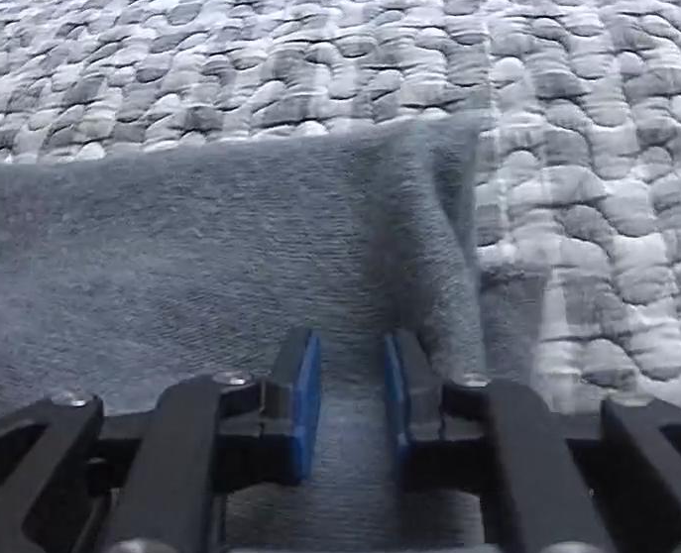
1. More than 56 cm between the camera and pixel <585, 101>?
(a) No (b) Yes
a
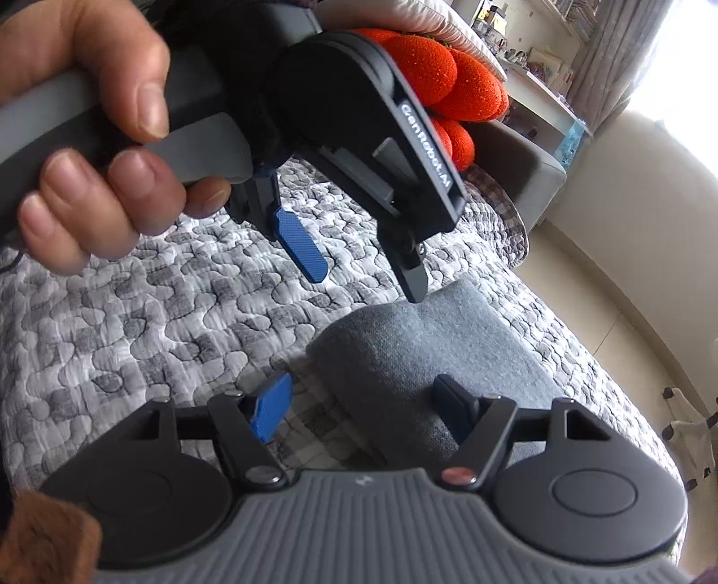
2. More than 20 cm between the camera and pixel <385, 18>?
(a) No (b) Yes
b
